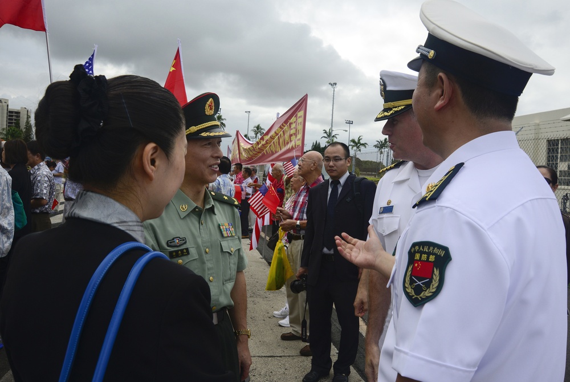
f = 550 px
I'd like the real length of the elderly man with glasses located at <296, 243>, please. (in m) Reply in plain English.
The true length of the elderly man with glasses located at <296, 243>, not its pixel size, is 1.64 m.
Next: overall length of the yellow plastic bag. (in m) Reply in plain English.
The physical length of the yellow plastic bag comes to roughly 0.47 m.
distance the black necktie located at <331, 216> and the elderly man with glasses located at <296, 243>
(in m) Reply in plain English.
Between the black necktie located at <331, 216> and the elderly man with glasses located at <296, 243>, the distance is 0.78 m.
